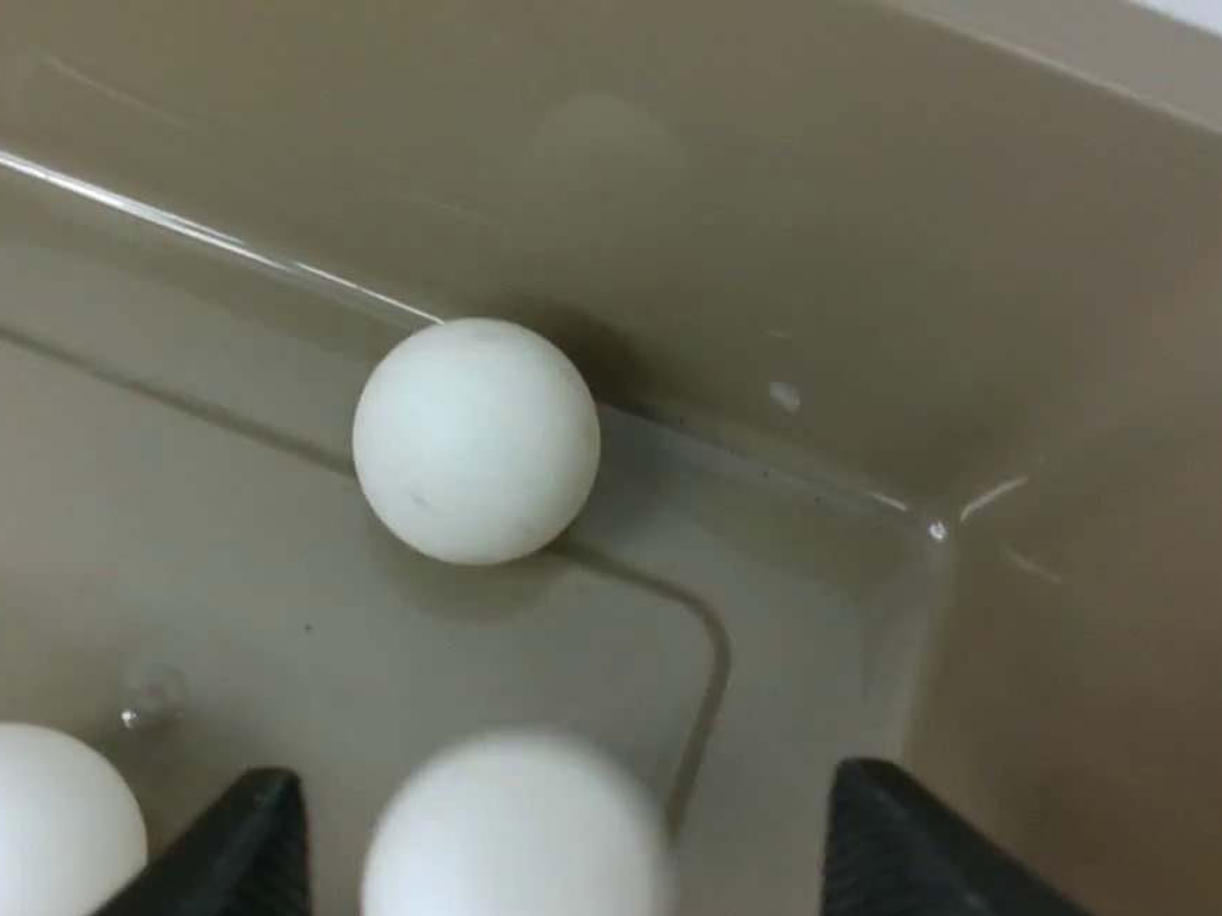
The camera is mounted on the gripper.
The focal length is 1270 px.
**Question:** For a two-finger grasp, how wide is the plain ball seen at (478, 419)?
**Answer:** around 4.1cm

